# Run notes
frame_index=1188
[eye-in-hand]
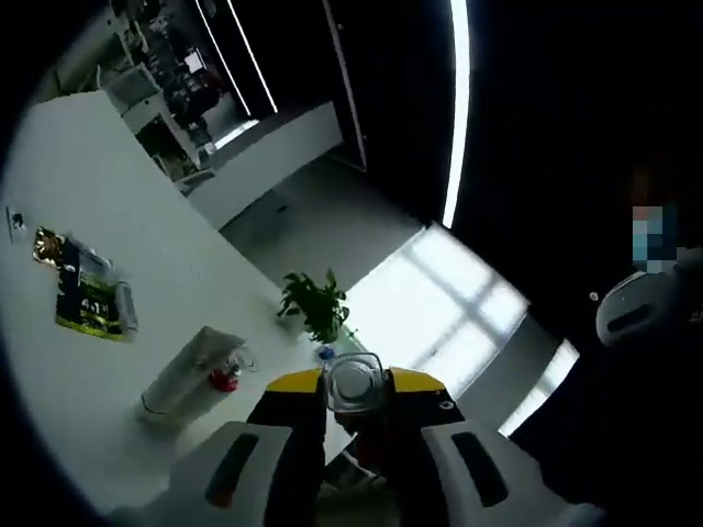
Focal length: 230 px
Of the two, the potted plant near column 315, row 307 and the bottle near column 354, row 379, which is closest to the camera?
the bottle
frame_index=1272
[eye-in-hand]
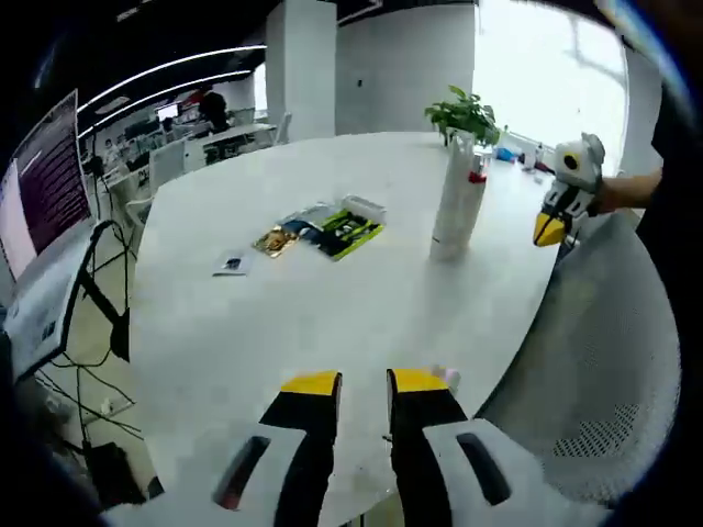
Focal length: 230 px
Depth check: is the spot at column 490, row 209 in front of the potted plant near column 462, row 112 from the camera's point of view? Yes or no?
yes
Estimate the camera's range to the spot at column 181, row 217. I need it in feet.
1.5 ft
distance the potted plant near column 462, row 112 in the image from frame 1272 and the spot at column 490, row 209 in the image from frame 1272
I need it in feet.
2.3 ft
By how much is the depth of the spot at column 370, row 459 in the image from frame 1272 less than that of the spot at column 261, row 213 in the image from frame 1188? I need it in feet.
11.3 ft
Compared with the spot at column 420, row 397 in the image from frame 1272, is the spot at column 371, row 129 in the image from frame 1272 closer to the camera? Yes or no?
no
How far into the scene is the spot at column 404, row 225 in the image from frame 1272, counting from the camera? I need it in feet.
1.3 ft
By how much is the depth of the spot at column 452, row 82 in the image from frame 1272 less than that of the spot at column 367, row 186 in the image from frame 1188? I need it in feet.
5.4 ft
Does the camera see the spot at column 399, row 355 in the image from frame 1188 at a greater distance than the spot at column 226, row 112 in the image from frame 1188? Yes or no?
no
